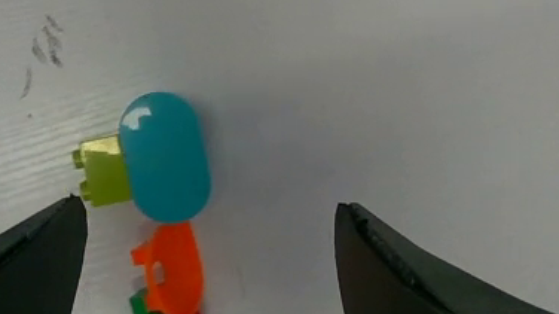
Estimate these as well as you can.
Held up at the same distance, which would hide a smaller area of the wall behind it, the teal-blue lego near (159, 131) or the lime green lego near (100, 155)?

the lime green lego

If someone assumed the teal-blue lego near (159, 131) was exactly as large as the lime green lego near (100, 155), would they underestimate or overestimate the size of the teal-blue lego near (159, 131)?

underestimate

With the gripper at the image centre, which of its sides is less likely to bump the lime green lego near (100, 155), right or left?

right

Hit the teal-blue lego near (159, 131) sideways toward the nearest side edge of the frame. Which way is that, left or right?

left

